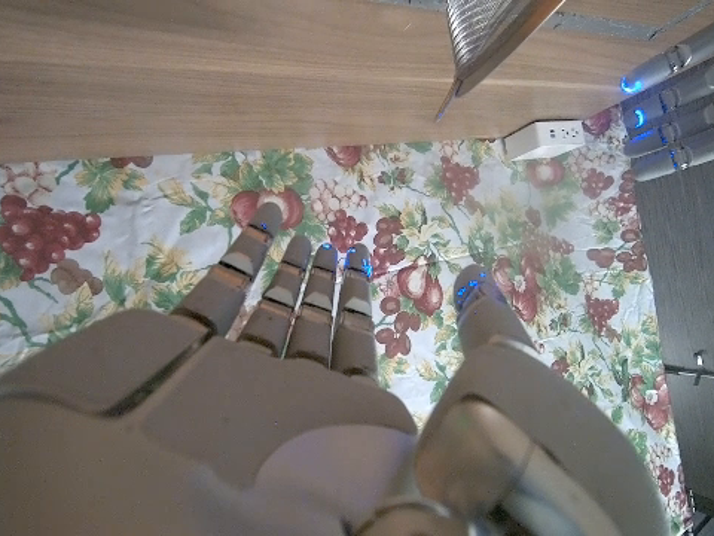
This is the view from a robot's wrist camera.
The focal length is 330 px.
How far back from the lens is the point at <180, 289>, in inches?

About 16.0 in.

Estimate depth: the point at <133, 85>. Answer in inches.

Its depth is about 11.1 in.

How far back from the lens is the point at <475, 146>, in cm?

Around 62.7 cm.

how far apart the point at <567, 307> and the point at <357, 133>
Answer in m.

About 0.524 m, straight-line.

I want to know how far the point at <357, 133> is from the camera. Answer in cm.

I'd say 48.1 cm.

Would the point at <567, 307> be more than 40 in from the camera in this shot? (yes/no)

No.

